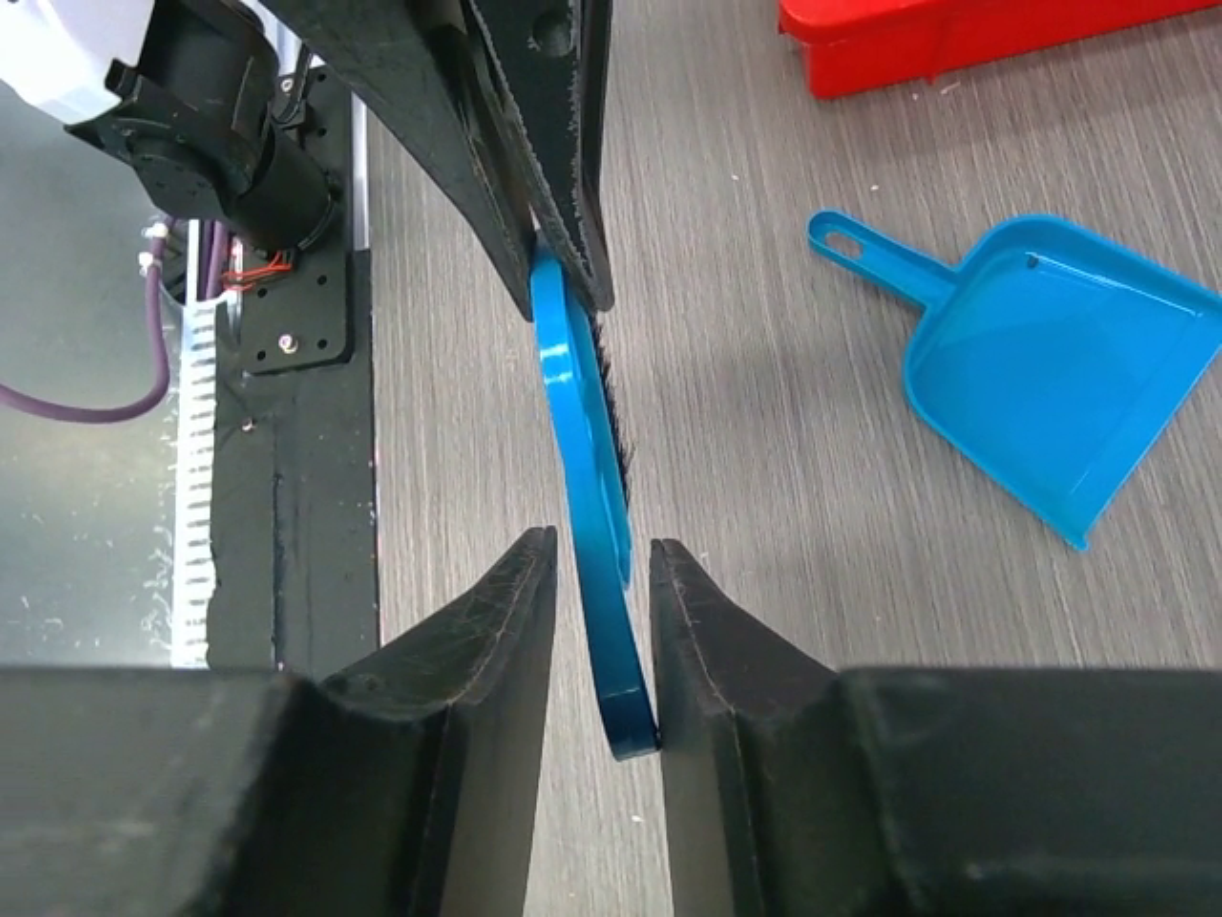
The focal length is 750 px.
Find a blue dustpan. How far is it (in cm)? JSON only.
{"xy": [1058, 348], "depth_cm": 34.7}
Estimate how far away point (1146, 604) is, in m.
0.32
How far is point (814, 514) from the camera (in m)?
0.36
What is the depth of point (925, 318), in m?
0.34
